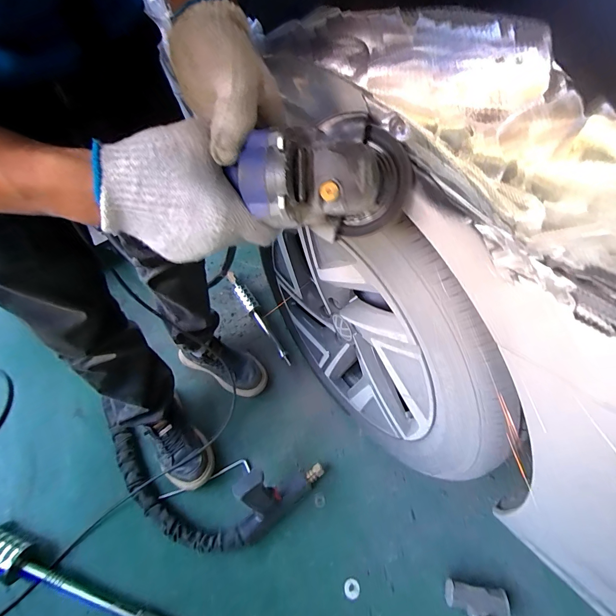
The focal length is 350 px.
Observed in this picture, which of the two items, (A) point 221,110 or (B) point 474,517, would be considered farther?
(B) point 474,517

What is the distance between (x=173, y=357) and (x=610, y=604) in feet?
2.97

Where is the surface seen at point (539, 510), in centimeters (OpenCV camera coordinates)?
(26.1, 22.6, 40.5)

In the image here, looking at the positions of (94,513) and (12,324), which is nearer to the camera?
(94,513)

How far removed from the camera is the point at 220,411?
0.91 meters

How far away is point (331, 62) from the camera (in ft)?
0.98

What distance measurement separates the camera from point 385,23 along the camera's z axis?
9.70 inches

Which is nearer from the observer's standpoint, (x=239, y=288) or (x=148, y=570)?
(x=148, y=570)

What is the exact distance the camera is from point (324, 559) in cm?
74.2

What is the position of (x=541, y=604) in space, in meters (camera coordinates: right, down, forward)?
(0.441, 0.556, 0.692)

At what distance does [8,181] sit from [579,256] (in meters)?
0.37

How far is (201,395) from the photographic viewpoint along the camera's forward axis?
956 mm

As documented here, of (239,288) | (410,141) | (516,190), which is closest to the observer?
(516,190)

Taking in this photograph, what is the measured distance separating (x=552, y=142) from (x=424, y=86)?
99 millimetres

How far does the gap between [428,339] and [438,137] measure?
0.25 metres

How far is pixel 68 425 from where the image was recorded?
2.993 ft

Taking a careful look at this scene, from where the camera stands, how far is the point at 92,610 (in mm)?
690

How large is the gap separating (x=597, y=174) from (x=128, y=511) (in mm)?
983

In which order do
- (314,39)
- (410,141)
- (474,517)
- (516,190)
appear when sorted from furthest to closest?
(474,517) > (314,39) > (410,141) > (516,190)

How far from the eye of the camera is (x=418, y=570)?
738 mm

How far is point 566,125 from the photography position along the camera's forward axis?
0.19m

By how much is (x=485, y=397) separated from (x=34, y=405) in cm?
105.4

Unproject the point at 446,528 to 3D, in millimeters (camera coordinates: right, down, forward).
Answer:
(295, 466, 772)
